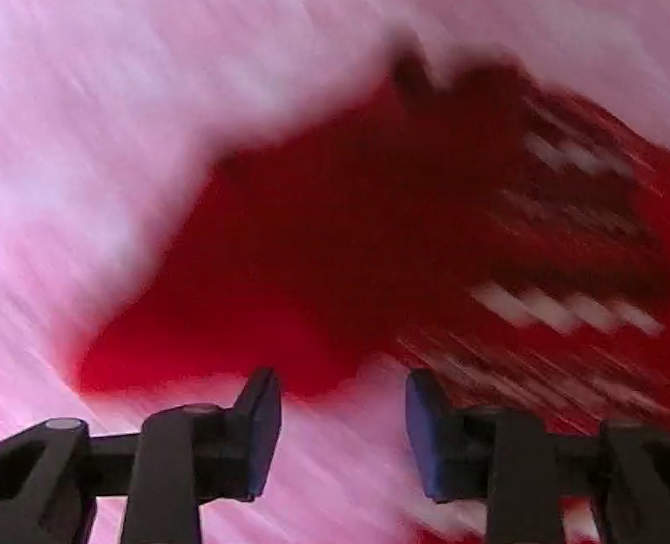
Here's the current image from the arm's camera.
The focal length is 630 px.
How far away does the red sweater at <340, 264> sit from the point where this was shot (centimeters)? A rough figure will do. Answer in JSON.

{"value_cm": 29}

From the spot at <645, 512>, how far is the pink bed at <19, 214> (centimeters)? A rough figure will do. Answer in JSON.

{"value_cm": 31}

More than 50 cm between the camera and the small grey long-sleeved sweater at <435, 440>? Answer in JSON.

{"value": null}

